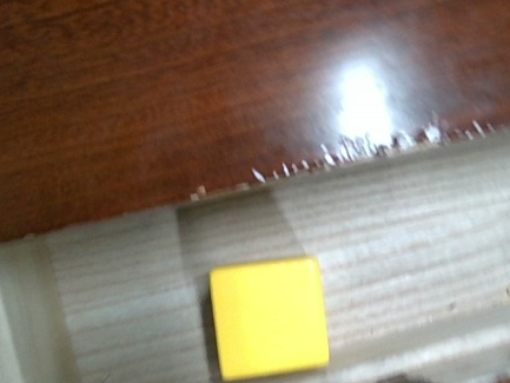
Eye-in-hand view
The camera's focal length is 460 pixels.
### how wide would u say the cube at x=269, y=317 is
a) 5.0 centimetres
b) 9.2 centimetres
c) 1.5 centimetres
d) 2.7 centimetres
a

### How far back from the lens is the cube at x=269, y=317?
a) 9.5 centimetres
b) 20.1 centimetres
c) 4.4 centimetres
b

